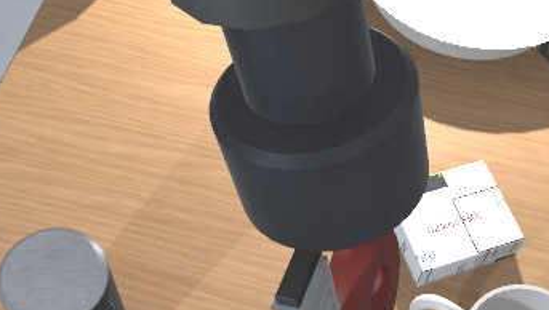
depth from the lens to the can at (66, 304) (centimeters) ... 50.3
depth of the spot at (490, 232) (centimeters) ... 63.7
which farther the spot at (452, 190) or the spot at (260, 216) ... spot at (452, 190)
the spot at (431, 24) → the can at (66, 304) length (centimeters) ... 43.5
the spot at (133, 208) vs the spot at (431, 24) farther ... spot at (431, 24)
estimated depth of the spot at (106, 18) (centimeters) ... 77.6
